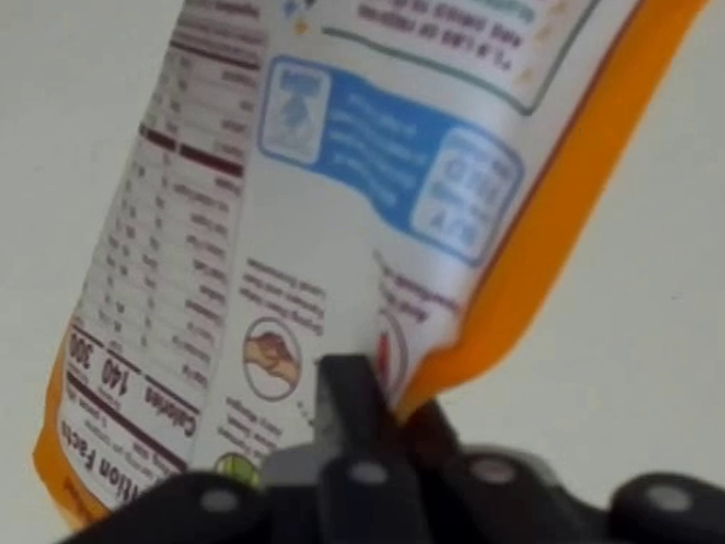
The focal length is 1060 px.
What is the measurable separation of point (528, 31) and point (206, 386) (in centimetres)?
8.0

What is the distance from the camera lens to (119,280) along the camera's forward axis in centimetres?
19.9

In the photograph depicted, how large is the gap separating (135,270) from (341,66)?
0.059 meters

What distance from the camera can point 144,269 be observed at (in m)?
0.194

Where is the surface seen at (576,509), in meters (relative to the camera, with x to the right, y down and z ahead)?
(0.024, 0.028, 0.130)

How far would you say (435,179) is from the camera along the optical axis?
0.514 ft

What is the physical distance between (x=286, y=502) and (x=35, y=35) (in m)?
0.324

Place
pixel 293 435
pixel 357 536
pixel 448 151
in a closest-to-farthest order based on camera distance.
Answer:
1. pixel 357 536
2. pixel 448 151
3. pixel 293 435

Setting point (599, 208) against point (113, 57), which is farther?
point (599, 208)

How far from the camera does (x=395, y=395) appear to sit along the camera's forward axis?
155mm

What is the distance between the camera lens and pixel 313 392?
172mm

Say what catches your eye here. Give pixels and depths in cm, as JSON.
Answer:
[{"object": "packet", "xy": [334, 68], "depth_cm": 16.4}]

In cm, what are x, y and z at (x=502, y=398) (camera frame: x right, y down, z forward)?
(6.2, 5.8, 50.4)

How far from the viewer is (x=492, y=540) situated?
0.380ft

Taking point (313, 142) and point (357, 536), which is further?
point (313, 142)

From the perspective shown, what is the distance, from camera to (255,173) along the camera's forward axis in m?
0.175

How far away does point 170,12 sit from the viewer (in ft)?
1.367

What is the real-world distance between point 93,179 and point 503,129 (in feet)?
0.996
